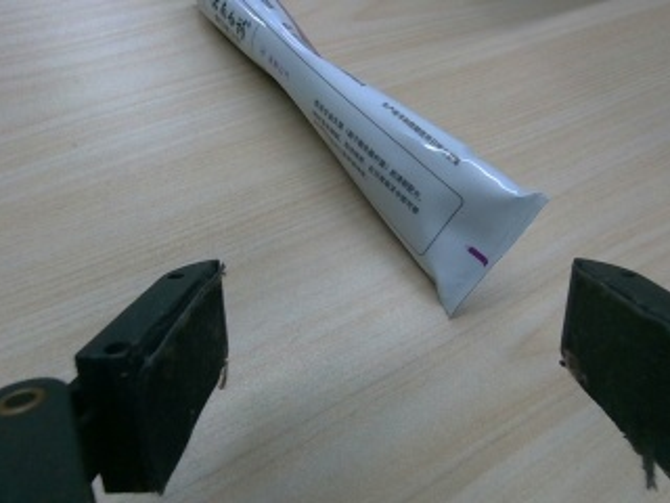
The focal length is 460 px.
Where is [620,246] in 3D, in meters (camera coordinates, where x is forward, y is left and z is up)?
(0.165, -0.108, 0.002)

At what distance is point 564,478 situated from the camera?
0.122m

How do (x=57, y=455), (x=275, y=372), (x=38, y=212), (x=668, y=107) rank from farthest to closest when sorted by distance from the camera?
(x=668, y=107), (x=38, y=212), (x=275, y=372), (x=57, y=455)

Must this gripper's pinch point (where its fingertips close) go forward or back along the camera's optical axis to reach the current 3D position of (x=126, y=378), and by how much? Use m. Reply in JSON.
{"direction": "back", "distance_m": 0.051}

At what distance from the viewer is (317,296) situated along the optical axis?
14.7cm

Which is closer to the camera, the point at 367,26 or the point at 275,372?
the point at 275,372

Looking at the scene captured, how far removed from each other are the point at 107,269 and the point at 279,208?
0.059 meters

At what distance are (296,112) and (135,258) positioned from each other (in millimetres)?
87

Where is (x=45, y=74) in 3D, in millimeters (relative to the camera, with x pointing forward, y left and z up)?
(192, 119, 73)

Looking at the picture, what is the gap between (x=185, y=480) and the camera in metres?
0.118

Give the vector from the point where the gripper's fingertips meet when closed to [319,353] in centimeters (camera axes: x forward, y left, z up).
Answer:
(2.5, 2.1, -2.3)

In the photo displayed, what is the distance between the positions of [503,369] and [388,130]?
0.083 meters

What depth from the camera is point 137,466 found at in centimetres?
6.6

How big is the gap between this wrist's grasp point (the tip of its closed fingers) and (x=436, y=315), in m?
0.040

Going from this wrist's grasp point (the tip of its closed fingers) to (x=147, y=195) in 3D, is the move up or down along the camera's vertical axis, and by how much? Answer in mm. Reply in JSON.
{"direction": "up", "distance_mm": 27}

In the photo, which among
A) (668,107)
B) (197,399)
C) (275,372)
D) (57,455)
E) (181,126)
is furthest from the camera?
(668,107)

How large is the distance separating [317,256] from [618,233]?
11.6 cm

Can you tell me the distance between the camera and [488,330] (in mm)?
144

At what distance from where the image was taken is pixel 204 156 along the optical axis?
0.175 m

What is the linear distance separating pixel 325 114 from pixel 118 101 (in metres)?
0.089

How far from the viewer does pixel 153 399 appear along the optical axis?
2.60 inches

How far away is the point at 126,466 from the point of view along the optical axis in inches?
2.61

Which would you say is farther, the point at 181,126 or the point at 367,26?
the point at 367,26

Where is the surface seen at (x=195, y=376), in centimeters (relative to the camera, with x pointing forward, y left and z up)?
(8.1, 2.4, -2.2)

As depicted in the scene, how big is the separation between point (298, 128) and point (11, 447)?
0.500ft

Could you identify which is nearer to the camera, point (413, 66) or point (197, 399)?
point (197, 399)

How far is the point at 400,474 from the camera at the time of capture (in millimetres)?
121
